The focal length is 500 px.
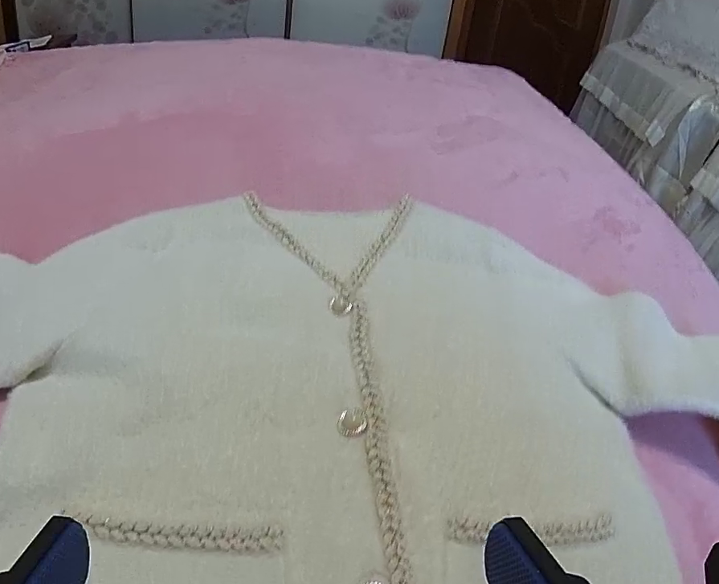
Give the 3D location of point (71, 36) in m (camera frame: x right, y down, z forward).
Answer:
(-1.221, -1.249, 1.773)

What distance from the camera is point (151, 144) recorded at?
710 mm

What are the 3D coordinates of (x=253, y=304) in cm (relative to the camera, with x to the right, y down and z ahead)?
(-9.4, 1.0, 43.5)

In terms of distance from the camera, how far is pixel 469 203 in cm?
67.4

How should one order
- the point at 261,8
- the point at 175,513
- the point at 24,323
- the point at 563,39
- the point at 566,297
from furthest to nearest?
1. the point at 563,39
2. the point at 261,8
3. the point at 566,297
4. the point at 24,323
5. the point at 175,513

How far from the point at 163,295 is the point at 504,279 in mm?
354

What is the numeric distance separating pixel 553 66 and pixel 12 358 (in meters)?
3.14

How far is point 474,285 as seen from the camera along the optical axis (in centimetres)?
51.6

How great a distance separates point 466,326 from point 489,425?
11.3 cm

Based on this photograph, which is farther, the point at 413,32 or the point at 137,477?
the point at 413,32

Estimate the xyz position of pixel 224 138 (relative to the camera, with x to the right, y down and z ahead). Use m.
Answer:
(-0.203, -0.249, 0.741)

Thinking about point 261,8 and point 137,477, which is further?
point 261,8

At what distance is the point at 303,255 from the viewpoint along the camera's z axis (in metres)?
0.50

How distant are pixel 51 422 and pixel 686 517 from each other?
0.54 meters

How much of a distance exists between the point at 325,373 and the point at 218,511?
0.14 meters

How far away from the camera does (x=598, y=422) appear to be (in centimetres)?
40.6

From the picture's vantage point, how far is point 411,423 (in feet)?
1.20

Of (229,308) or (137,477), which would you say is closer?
(137,477)

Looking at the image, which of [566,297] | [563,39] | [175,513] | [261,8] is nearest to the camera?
[175,513]

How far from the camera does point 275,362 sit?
1.269 feet

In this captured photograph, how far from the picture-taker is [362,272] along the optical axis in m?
0.50

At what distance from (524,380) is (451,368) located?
0.07 metres

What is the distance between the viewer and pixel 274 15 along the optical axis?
1.91m
